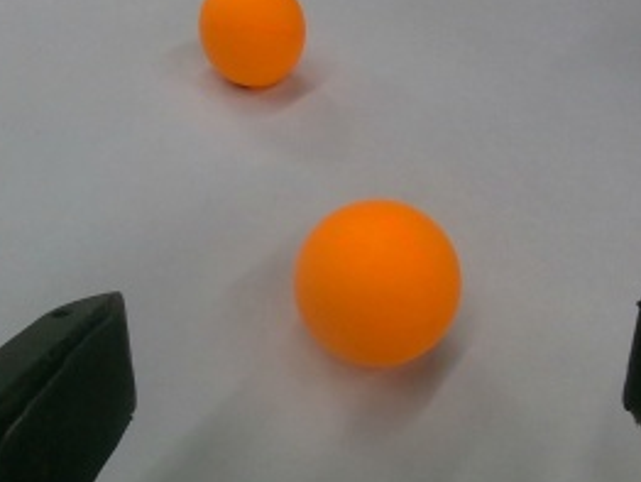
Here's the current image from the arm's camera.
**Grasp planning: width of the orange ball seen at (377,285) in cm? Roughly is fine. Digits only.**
4

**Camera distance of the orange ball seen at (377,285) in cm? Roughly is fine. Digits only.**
11

